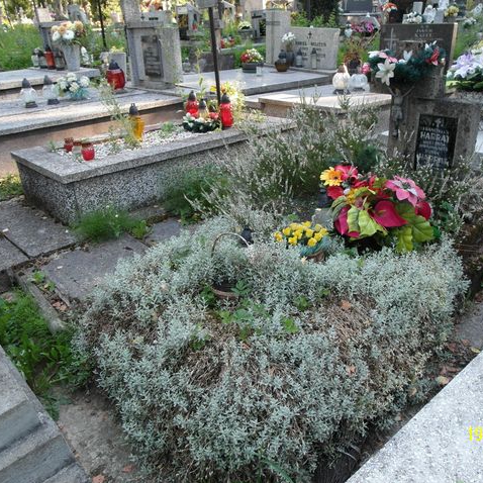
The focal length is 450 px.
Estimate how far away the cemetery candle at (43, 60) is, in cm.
603.3
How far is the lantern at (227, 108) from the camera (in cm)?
405.0
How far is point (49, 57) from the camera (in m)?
6.055
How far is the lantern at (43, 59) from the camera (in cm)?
603.3
